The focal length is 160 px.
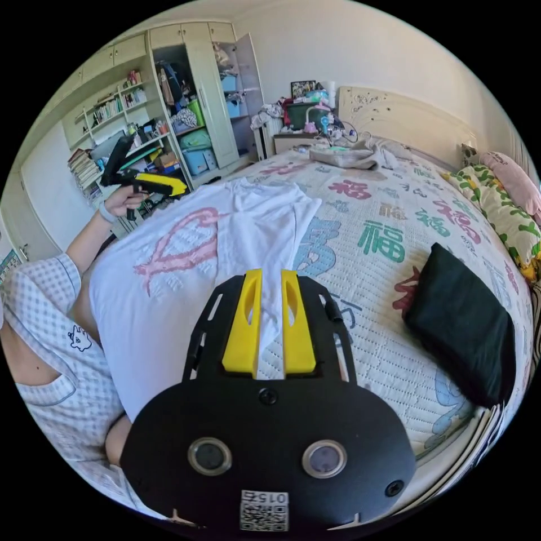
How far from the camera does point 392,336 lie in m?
0.16

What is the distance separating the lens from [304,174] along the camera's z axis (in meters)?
0.49

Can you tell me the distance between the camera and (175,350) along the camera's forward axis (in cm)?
19.0

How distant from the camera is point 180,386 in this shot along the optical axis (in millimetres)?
45

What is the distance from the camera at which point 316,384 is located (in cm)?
4.7

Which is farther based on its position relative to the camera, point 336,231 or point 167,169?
point 167,169

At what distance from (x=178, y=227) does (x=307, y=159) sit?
0.64 meters

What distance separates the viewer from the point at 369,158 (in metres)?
0.43

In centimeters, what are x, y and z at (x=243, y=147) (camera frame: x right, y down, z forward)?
(-46.8, -213.5, 215.7)

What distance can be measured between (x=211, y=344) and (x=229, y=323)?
0.55 inches

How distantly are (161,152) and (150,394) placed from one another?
2.45 meters

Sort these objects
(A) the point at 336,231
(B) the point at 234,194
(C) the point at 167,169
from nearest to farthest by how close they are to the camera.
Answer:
1. (A) the point at 336,231
2. (B) the point at 234,194
3. (C) the point at 167,169

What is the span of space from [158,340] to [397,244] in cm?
45.0

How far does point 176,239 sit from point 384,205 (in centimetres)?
54.4

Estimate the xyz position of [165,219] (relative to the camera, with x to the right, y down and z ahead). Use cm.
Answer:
(-36.3, -18.7, 45.7)

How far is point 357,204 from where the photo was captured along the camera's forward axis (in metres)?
0.34

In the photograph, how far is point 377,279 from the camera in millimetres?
211

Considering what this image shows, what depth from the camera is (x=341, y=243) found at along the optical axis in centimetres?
26.3

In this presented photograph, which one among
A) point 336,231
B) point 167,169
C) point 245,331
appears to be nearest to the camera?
point 245,331

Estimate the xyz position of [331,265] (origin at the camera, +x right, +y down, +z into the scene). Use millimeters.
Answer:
(96, -14, 240)

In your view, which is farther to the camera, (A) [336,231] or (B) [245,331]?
(A) [336,231]

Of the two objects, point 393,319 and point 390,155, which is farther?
point 390,155

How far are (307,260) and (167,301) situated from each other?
25.5cm
